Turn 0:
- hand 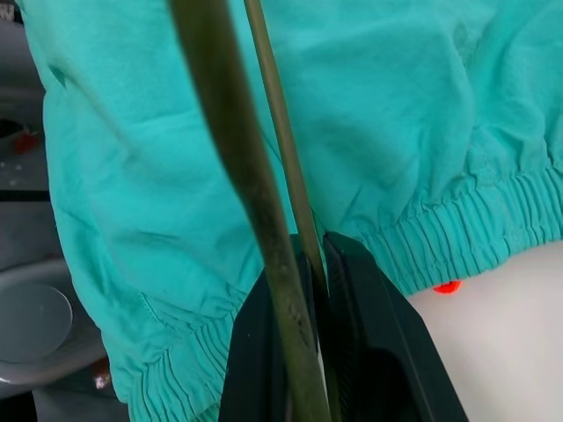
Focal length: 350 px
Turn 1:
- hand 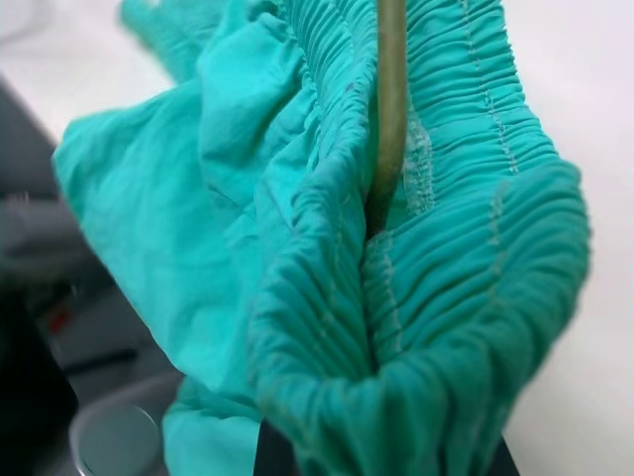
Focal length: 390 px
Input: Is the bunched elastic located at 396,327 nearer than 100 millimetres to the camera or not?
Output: yes
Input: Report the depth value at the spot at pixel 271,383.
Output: Roughly 63 millimetres.
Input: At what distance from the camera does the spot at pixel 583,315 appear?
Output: Depth: 205 millimetres.
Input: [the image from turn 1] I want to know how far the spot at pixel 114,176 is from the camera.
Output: The camera is 178 millimetres from the spot at pixel 114,176.
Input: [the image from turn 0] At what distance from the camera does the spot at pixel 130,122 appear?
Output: About 117 millimetres.
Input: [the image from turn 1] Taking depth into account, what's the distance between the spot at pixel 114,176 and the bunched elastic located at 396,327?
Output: Close to 152 millimetres.
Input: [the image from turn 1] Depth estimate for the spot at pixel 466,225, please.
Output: Estimated at 86 millimetres.
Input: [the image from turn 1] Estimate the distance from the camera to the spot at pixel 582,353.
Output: That's 201 millimetres.
